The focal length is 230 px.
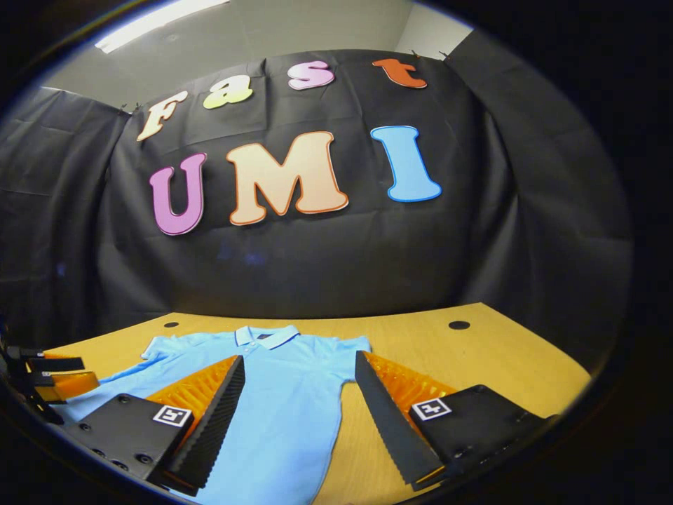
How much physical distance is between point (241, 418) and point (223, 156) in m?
0.811

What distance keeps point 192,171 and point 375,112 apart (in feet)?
2.246

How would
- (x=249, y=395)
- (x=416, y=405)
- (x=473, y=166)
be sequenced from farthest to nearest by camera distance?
1. (x=473, y=166)
2. (x=249, y=395)
3. (x=416, y=405)

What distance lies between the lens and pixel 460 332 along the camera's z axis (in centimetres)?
43.6

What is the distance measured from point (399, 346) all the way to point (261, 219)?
54.4cm

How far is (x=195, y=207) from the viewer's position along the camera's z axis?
627mm

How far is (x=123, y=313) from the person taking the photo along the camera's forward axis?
2.031 ft

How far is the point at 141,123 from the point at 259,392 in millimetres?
1352

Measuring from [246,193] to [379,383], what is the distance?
2.233 feet

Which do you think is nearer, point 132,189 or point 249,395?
point 249,395

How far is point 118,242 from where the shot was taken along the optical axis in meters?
0.623

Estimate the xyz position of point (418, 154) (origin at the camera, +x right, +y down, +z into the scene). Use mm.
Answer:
(275, -352, 621)

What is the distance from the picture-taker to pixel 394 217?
635 millimetres

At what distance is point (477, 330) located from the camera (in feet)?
1.395

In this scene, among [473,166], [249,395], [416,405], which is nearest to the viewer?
[416,405]

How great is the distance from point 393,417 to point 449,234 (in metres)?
0.660

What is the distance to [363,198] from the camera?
2.102 ft

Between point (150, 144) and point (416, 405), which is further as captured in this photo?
point (150, 144)

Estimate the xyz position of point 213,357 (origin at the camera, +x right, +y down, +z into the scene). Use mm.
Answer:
(-252, 256, 373)

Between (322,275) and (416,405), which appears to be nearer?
(416,405)

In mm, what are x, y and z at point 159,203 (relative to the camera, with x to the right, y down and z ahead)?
(-655, -221, 627)

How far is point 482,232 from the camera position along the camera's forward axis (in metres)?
0.621

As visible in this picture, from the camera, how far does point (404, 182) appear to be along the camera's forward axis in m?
0.627
